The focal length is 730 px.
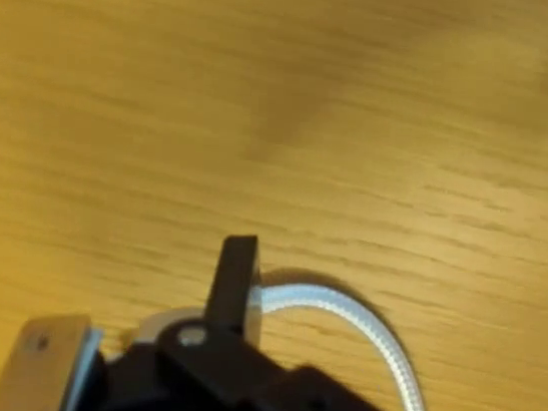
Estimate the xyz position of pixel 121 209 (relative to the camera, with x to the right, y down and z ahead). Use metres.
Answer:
(-0.042, 0.001, 0.208)

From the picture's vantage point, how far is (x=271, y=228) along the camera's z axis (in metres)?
0.203

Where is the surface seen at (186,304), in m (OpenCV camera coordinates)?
(-0.025, 0.028, 0.215)

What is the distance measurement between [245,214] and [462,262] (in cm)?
6.1

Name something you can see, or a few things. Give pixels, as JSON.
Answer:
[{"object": "rope", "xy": [383, 336]}]

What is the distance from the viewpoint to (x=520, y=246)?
194 millimetres

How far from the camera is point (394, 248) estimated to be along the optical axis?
0.655ft

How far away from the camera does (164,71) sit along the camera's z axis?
0.195 m

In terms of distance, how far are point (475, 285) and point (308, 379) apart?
11.5cm

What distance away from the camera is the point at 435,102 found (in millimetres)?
186

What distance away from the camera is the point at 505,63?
181 mm

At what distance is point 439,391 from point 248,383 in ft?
0.413

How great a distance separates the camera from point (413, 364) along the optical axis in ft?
0.688

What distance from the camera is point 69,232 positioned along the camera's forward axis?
21.2 cm

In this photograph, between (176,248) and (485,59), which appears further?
(176,248)

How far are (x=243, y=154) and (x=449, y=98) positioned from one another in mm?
56

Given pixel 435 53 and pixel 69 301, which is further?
pixel 69 301
